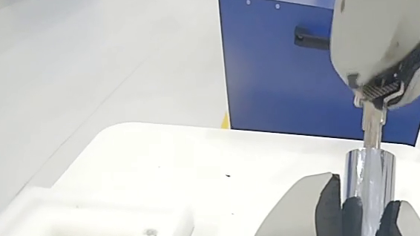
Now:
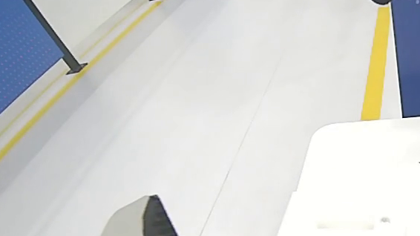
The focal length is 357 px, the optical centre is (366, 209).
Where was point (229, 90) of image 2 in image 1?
[58, 93]
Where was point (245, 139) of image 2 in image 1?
[61, 150]
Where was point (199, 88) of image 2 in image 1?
[18, 85]
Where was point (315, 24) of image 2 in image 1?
[182, 48]
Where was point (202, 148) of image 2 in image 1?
out of view
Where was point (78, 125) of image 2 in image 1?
out of view
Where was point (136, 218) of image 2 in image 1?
out of view
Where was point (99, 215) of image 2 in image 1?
out of view
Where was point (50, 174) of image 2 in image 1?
out of view
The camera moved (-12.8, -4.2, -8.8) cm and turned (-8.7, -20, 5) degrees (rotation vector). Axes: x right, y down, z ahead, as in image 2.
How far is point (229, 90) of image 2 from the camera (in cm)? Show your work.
Same point in image 1: (58, 93)
Lens distortion: too large to triangulate
Depth: about 223.1 cm
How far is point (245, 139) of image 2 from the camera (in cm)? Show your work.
Same point in image 1: (61, 150)
Lens distortion: too large to triangulate
Depth: about 186.7 cm
